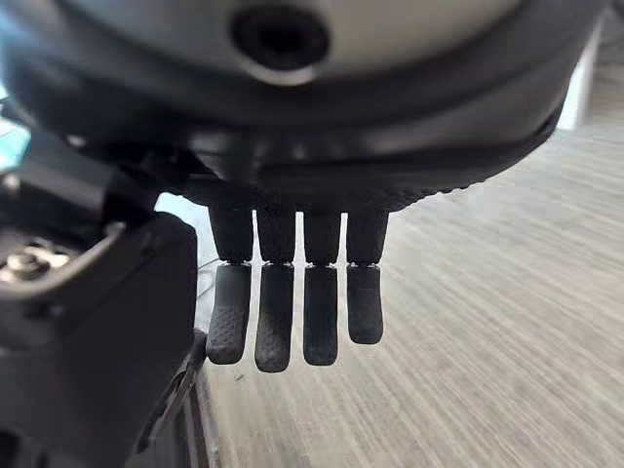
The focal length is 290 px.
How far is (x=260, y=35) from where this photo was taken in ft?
0.142

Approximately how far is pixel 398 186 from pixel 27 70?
0.069 m

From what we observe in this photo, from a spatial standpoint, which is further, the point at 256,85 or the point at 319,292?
the point at 319,292

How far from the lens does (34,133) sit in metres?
0.053

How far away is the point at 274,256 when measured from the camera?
0.137 meters

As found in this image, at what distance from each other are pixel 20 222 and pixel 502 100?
89 millimetres

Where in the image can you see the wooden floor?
(487,322)

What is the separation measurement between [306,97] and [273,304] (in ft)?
0.325

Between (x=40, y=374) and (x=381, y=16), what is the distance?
0.262ft

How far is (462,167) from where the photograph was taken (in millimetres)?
61

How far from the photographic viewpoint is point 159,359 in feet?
0.248

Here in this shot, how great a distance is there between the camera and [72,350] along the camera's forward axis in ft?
0.174

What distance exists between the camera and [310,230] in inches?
5.07

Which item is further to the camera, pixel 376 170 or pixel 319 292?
pixel 319 292

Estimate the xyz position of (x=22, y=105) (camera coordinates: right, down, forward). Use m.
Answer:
(-0.049, -0.024, 0.049)

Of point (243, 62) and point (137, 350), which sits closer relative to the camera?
point (243, 62)

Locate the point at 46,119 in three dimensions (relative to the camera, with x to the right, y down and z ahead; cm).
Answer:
(-4.6, -2.2, 5.1)

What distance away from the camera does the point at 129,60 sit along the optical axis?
0.147 ft
